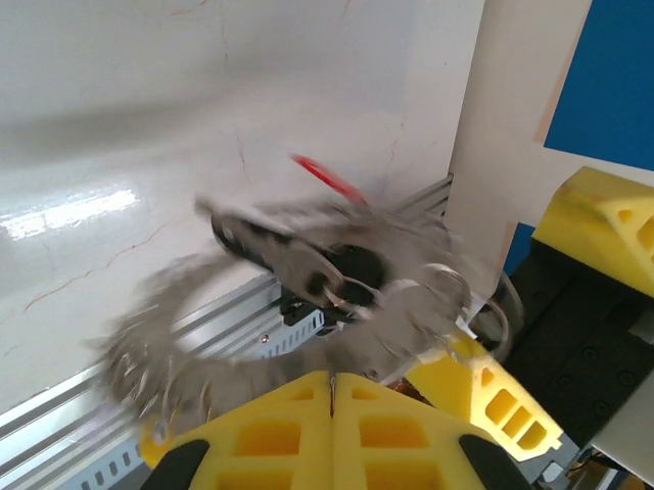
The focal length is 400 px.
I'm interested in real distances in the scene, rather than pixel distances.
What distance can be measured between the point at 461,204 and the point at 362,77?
378 millimetres

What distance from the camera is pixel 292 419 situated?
0.232 ft

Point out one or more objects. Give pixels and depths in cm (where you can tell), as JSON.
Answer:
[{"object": "red tag", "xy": [325, 176], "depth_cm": 41.0}, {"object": "keyring", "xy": [138, 332]}]

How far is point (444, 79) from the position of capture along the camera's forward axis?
53.7 cm

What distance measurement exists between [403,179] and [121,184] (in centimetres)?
38.2

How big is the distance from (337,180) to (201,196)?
0.17m

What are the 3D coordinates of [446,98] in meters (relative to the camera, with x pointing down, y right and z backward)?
(-0.204, 0.166, -0.560)

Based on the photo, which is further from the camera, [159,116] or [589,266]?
[159,116]

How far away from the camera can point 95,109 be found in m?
0.22

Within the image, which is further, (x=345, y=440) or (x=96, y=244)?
(x=96, y=244)

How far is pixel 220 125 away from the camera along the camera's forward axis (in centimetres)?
28.8

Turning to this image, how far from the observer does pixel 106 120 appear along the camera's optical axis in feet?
0.75

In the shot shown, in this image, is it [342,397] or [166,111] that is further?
[166,111]

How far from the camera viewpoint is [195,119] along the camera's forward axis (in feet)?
0.89

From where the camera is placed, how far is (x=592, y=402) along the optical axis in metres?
0.16

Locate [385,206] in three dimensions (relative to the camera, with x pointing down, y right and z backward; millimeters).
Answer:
(-51, 78, -540)

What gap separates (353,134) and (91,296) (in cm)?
28.4

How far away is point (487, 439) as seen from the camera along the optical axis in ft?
0.21
